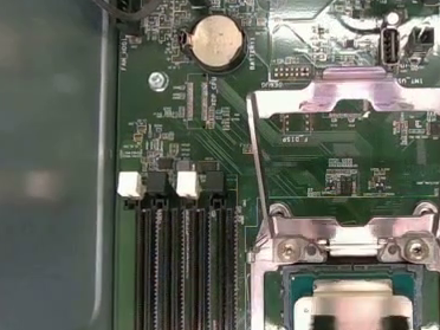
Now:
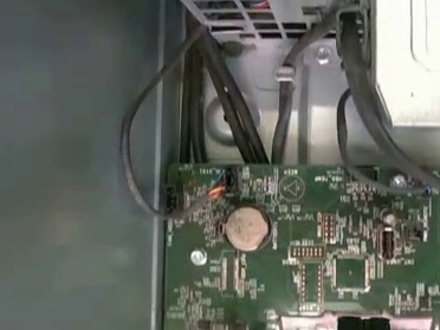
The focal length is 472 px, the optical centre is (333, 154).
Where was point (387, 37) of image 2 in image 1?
out of view
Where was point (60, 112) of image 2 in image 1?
out of view
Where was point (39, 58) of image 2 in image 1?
out of view
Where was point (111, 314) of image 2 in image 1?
[33, 97]
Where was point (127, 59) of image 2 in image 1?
out of view
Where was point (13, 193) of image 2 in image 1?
out of view
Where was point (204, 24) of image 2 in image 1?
out of view
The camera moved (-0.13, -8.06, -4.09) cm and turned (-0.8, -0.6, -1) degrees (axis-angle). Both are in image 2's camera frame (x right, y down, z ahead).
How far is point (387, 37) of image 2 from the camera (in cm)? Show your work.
Same point in image 1: out of view, so can't triangulate
Depth ≈ 14.4 cm
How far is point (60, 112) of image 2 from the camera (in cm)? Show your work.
Same point in image 1: out of view, so can't triangulate
Depth ≈ 14.2 cm
